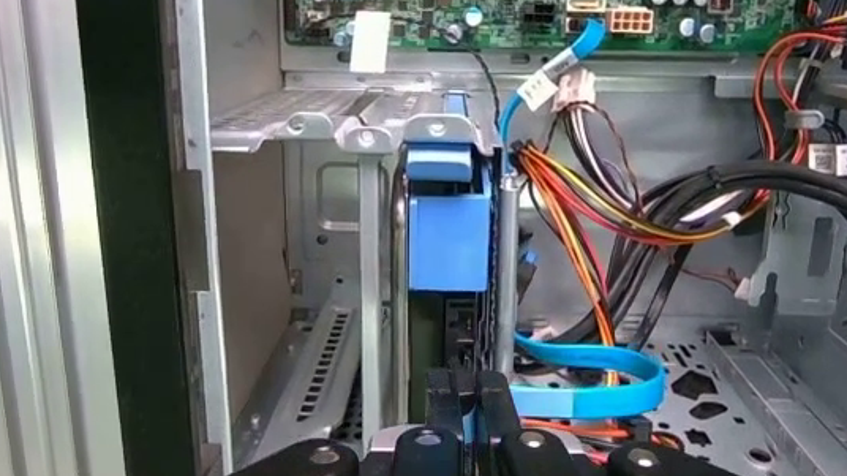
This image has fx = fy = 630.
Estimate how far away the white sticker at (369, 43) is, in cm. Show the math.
True span ~ 2.3 cm
Endpoints: (367, 71), (373, 11)
Span in pixels = sqrt((373 - 367)**2 + (71 - 11)**2) = 60 px
Depth = focal length * true span / span in pixels = 630 * 2.3 / 60 = 24.1 cm
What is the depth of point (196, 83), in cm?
15.0
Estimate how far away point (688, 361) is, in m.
0.310
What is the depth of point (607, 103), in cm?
30.6
